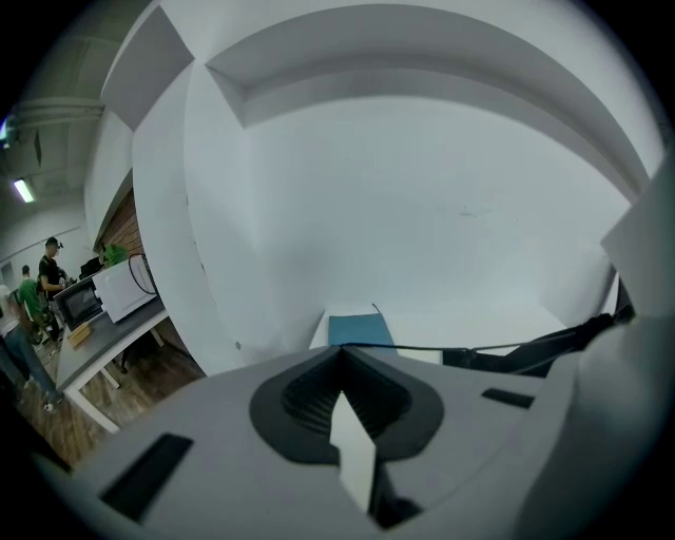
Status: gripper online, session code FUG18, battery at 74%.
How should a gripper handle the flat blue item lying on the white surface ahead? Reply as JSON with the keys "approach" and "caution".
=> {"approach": "grip it gently by an edge", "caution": "avoid snagging the dark cable nearby"}
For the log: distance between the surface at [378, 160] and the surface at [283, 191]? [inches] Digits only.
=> 9
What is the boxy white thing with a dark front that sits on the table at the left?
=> It looks like a microwave oven.
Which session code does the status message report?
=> The session code reported is FUG18.
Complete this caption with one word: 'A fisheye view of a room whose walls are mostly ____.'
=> White
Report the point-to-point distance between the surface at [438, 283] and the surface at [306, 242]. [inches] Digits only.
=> 14
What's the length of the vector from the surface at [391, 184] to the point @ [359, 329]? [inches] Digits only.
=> 14
